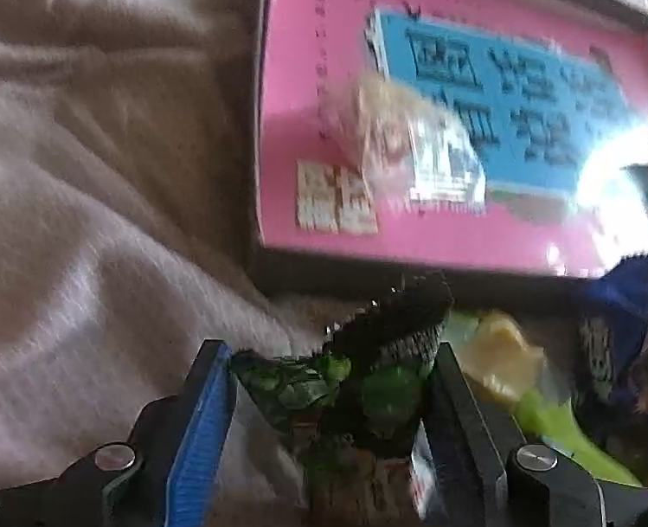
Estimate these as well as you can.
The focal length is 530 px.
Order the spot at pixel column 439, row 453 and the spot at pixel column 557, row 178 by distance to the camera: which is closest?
Closer: the spot at pixel column 439, row 453
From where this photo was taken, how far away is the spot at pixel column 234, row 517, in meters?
The spot at pixel column 234, row 517 sits about 0.132 meters away.
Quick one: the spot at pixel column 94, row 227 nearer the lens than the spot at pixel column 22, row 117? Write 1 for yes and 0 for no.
1
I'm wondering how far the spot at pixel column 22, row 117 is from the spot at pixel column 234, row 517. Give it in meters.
About 0.162 meters apart.
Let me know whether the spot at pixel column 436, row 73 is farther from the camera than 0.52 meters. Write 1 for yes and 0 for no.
0
